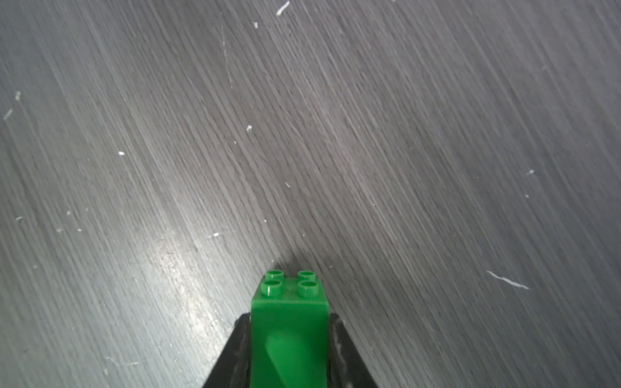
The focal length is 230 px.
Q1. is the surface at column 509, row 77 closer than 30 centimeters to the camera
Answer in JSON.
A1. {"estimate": true}

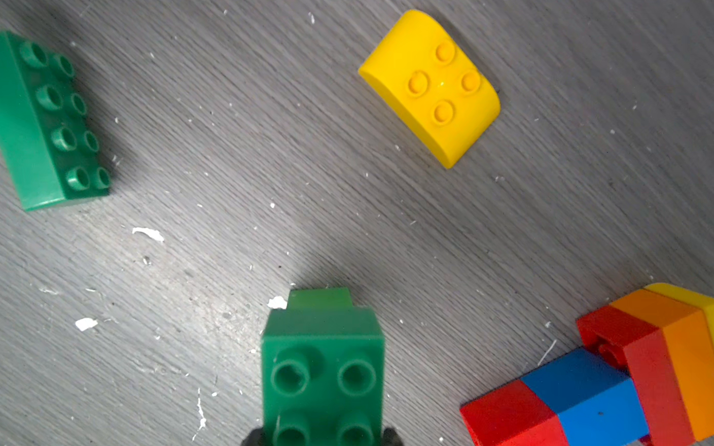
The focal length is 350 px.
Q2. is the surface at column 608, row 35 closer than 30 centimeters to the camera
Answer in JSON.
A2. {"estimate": true}

